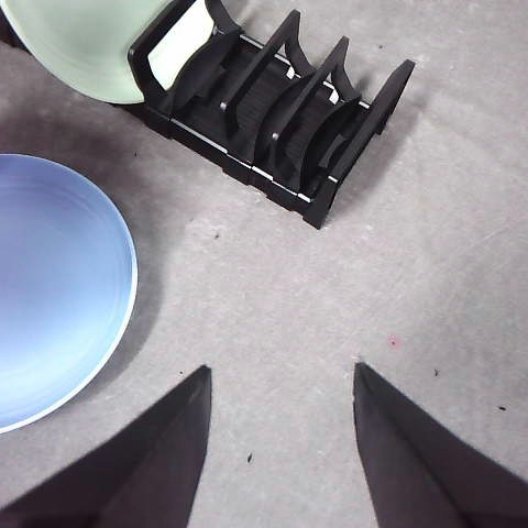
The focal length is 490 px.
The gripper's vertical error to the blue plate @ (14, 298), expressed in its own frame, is 82 millimeters down.
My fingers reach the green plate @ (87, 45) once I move 140 millimeters to the left, 88 millimeters up and 288 millimeters forward.
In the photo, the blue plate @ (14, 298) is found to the left of the gripper.
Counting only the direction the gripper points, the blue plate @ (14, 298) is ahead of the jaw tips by 222 millimeters.
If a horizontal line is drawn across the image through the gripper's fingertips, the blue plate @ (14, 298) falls above it.
